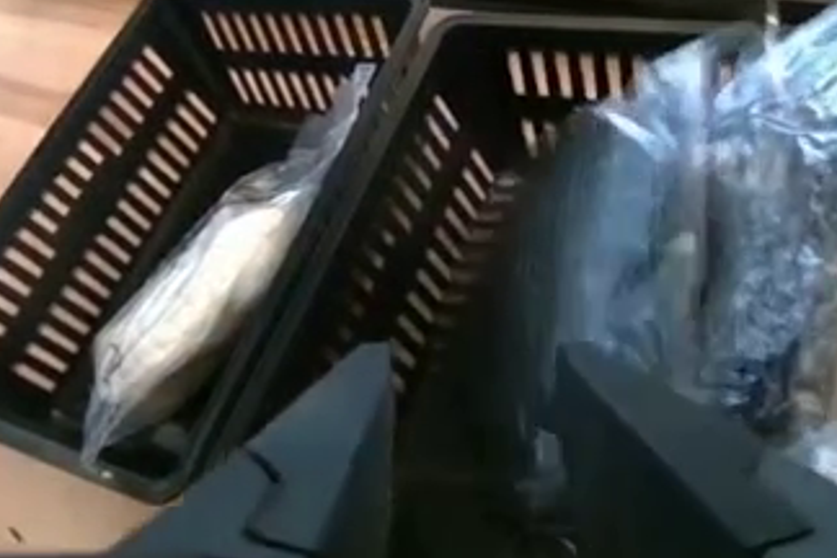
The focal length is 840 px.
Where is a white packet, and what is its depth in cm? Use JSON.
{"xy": [210, 290], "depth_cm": 20.1}
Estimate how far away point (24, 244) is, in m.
0.256
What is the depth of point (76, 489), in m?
0.250
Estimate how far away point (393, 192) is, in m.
0.214
